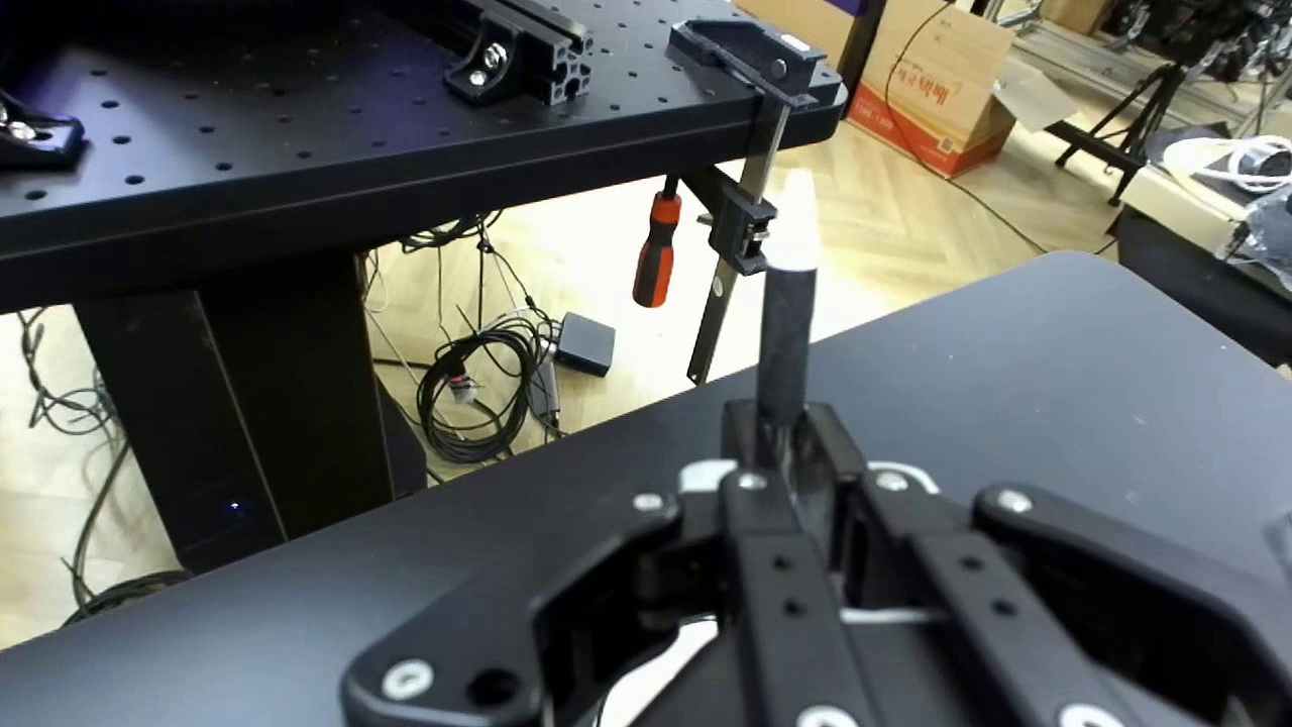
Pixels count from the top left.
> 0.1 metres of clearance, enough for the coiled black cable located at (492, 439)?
no
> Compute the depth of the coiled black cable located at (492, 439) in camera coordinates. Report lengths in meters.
around 1.290 metres
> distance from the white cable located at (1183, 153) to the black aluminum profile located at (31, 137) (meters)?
around 1.710 metres
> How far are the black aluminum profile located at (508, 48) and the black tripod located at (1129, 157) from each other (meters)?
around 2.518 metres
